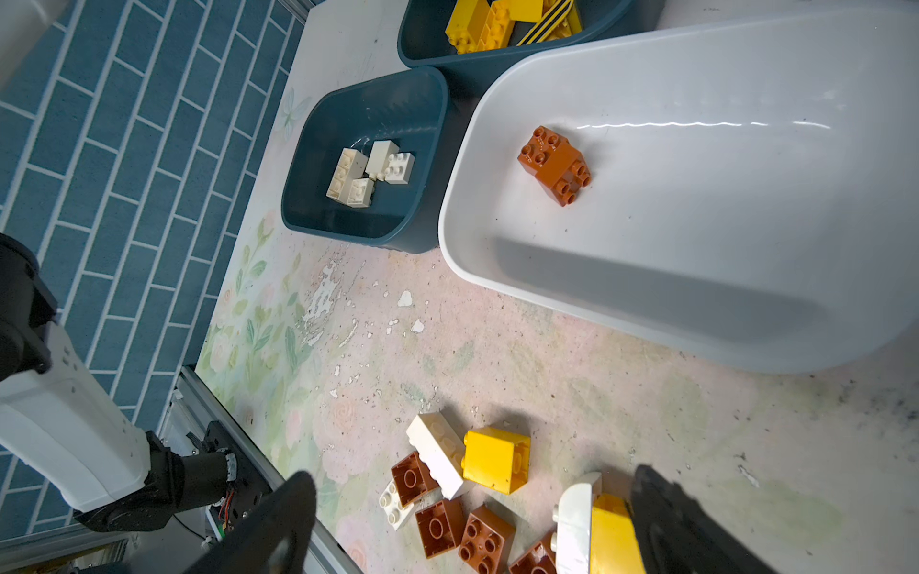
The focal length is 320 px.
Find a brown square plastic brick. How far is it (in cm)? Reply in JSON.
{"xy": [486, 543], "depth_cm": 23.3}
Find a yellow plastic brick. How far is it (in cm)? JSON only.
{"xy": [496, 463], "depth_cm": 22.9}
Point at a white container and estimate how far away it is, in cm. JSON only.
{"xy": [735, 242], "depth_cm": 20.4}
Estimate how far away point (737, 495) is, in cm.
18.3
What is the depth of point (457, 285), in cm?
31.7
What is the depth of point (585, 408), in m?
0.234
